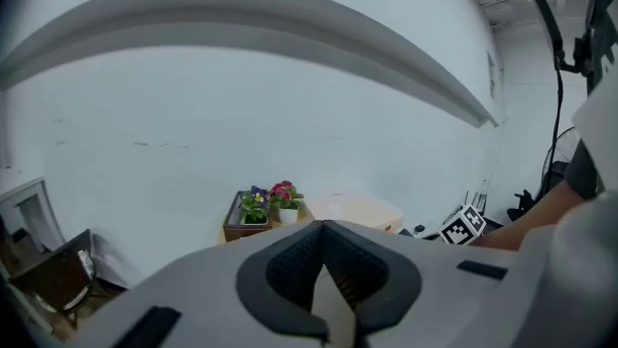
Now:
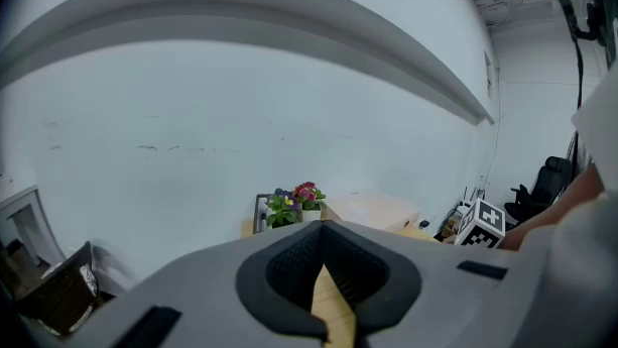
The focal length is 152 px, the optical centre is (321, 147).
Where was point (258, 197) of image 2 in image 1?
[238, 193]
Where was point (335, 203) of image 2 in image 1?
[315, 203]
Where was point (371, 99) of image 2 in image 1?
[357, 99]
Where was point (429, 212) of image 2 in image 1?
[426, 217]
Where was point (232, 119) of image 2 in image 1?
[215, 119]
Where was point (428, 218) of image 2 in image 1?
[425, 223]
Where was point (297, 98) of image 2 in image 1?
[278, 99]
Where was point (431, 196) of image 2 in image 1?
[428, 200]
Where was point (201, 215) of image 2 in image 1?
[188, 208]
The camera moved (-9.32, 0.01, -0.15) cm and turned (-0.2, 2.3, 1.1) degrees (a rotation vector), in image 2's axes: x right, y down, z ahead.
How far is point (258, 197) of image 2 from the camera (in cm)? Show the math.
In image 1: (238, 193)
Lens distortion: too large to triangulate
Estimated depth ~ 47.7 cm
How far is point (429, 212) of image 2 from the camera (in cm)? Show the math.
In image 1: (426, 217)
Lens distortion: too large to triangulate
Estimated depth ~ 108.2 cm
